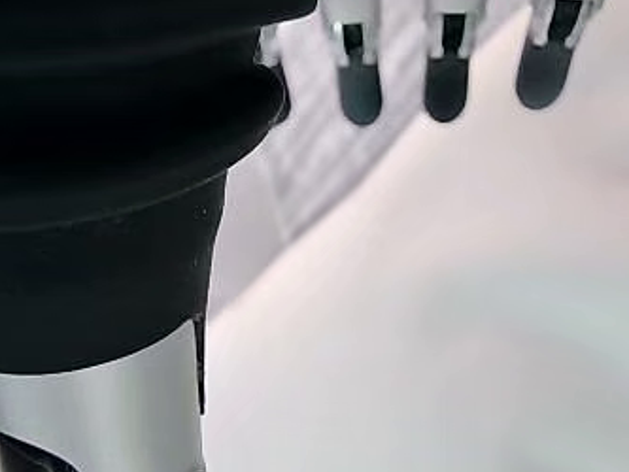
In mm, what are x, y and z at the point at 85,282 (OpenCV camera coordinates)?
(-24, 5, 64)

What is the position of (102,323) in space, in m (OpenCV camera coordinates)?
(-0.023, 0.010, 0.067)

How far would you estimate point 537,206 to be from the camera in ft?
0.760

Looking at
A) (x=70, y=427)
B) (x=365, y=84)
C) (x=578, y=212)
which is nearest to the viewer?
(x=70, y=427)

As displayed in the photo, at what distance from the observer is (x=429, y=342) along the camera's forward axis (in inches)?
9.06

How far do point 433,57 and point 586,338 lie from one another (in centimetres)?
11.3

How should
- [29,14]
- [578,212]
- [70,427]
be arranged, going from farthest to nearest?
[578,212] > [70,427] > [29,14]

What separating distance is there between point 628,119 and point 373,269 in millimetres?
128

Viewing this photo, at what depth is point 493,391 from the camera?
209 mm

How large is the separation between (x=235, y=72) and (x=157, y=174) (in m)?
0.015

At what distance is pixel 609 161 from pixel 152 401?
21.7 centimetres

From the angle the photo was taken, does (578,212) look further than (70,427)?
Yes

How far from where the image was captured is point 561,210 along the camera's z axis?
0.739ft

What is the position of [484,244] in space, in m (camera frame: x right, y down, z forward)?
(0.069, 0.003, 0.235)

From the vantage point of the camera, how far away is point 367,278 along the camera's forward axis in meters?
0.269

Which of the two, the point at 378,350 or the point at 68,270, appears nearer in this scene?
the point at 68,270

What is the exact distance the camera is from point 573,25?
0.144 metres

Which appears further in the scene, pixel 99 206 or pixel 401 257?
pixel 401 257

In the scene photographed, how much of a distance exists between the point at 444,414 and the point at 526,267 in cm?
6.4

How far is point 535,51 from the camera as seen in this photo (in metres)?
0.153

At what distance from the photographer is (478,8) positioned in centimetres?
14.3

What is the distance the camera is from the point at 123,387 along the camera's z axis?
73mm
